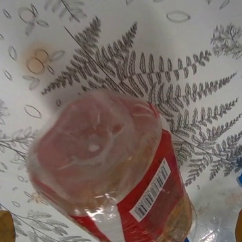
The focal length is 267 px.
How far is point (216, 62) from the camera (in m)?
0.15
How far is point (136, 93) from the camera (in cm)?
15.3
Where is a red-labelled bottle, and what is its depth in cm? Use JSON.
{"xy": [116, 177], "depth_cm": 9.6}
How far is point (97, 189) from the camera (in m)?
0.10
